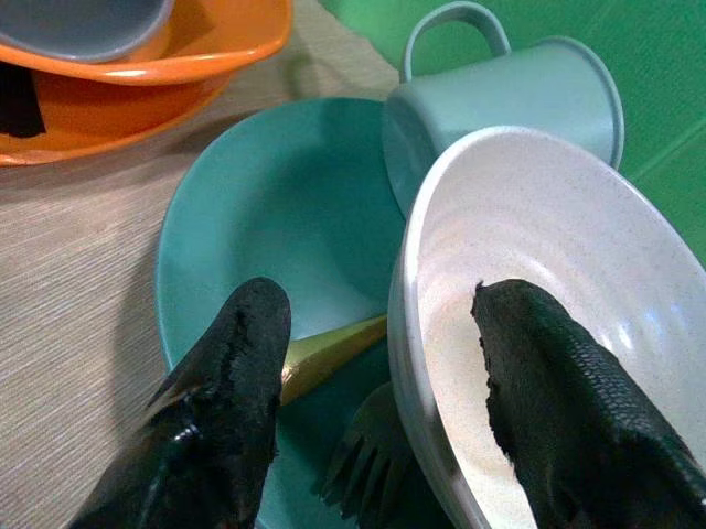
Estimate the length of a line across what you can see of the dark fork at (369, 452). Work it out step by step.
Real size ~ 2.1 cm
Edge pixels: (340, 442), (407, 467)
Apparent size = sqrt((407 - 340)**2 + (467 - 442)**2) = 72 px
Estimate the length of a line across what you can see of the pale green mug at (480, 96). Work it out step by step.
Real size ~ 8.7 cm
Edge pixels: (383, 119), (606, 68)
Apparent size = sqrt((606 - 383)**2 + (119 - 68)**2) = 229 px
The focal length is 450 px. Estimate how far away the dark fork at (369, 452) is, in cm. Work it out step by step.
Depth = focal length * real size / apparent size = 450 * 2.1 / 72 = 13.1 cm
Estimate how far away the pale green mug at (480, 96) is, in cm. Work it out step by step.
Depth = focal length * real size / apparent size = 450 * 8.7 / 229 = 17.1 cm
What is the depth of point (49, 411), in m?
0.121
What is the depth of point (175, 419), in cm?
5.9
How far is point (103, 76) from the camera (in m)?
0.127
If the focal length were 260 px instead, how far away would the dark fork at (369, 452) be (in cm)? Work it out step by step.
Depth = focal length * real size / apparent size = 260 * 2.1 / 72 = 7.6 cm
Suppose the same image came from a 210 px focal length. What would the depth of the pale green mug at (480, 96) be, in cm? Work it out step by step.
Depth = focal length * real size / apparent size = 210 * 8.7 / 229 = 8.0 cm
